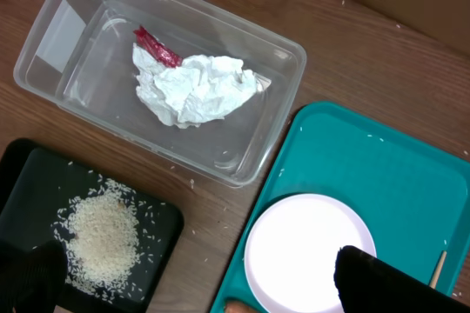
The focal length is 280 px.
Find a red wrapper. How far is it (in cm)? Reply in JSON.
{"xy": [163, 55], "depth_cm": 39.2}
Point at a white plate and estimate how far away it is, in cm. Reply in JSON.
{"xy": [300, 233], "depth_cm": 41.6}
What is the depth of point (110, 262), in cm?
41.4
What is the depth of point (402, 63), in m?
0.44
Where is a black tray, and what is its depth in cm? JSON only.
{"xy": [36, 183], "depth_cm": 42.3}
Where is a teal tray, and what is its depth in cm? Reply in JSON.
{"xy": [349, 159], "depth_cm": 42.6}
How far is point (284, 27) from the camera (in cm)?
44.6
